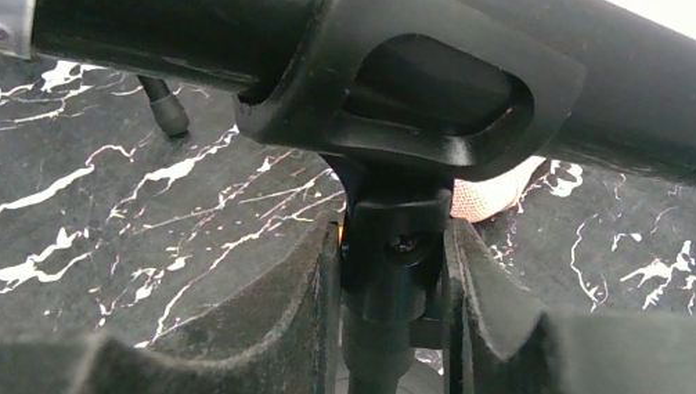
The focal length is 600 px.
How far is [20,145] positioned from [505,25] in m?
0.372

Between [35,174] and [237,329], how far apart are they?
335 mm

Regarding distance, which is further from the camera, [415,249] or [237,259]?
[237,259]

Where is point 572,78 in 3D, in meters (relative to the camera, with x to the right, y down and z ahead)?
(0.035, -0.018, 0.088)

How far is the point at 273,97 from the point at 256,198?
288 mm

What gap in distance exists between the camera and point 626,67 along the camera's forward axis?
0.313ft

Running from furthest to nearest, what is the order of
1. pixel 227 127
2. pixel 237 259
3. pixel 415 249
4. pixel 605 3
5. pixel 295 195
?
pixel 227 127 → pixel 295 195 → pixel 237 259 → pixel 415 249 → pixel 605 3

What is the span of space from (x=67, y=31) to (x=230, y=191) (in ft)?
0.991

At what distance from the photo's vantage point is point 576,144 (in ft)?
0.332

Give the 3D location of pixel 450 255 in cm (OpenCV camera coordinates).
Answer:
(2.0, 1.1, 11.4)

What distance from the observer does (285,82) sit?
80mm

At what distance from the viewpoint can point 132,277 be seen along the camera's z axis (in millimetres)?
329

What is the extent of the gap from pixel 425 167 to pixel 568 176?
1.068 ft

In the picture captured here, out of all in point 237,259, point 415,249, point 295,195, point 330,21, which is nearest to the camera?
point 330,21

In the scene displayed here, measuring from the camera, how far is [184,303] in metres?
0.321

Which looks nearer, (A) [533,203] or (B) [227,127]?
(A) [533,203]

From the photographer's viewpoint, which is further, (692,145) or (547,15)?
(692,145)

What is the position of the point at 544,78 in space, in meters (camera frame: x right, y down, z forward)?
(0.030, -0.018, 0.086)

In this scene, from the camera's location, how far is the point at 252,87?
3.26 inches

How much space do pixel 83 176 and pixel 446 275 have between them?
1.019ft

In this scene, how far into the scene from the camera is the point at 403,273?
129mm

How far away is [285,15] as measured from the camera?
74 mm

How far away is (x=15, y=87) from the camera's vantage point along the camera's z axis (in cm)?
41.8
